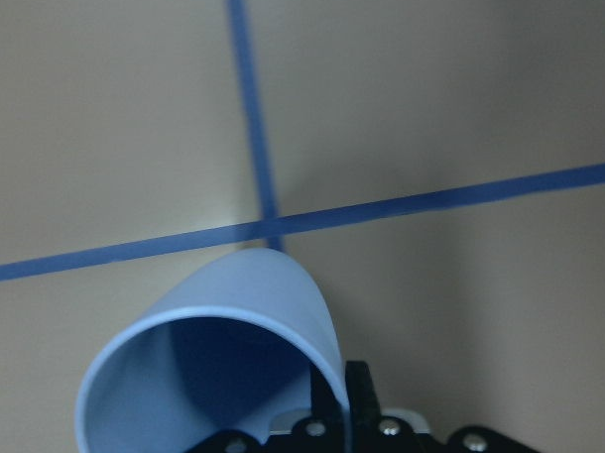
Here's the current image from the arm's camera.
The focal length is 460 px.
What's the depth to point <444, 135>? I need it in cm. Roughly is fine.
Somewhere near 23 centimeters.
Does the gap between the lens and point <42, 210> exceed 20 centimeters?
yes
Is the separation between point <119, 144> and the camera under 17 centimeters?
no
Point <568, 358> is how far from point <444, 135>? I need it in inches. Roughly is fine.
Approximately 5 inches.
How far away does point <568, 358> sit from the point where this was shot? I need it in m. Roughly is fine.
It's about 0.24 meters away.
